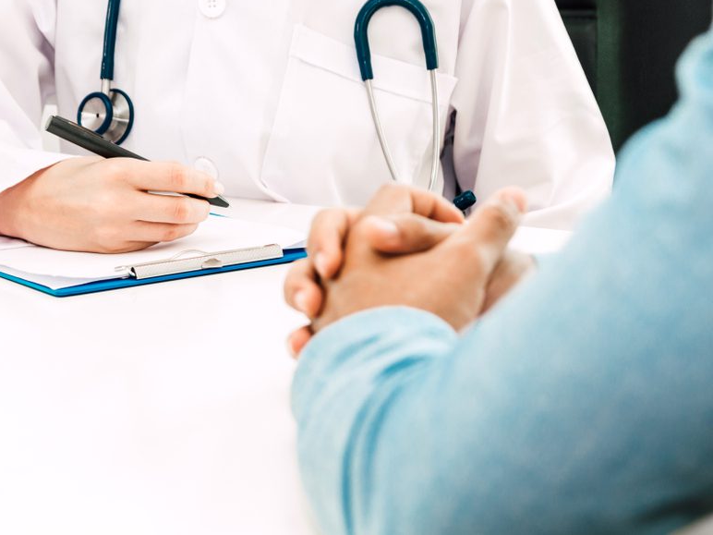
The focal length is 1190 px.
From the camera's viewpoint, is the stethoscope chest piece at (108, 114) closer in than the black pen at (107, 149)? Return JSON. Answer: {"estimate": false}
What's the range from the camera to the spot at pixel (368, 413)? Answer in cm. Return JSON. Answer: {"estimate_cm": 47.2}
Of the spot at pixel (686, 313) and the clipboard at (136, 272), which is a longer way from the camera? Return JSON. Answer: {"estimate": "clipboard at (136, 272)"}
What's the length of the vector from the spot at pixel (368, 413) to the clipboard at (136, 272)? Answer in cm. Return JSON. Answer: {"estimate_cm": 31.6}
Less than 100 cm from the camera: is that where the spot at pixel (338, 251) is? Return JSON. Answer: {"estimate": true}
